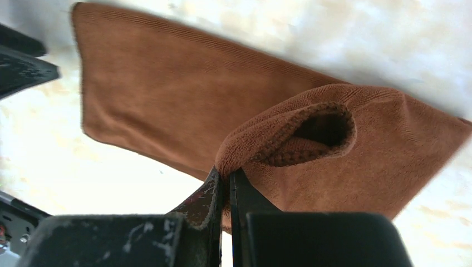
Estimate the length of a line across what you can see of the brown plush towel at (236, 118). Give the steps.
True size ~ 35.1 cm
Endpoints: (82, 71), (430, 177)
Apparent size = sqrt((430 - 82)**2 + (177 - 71)**2) = 364 px
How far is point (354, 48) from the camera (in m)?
0.193
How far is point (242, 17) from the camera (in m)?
0.199
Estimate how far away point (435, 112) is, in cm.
19.1
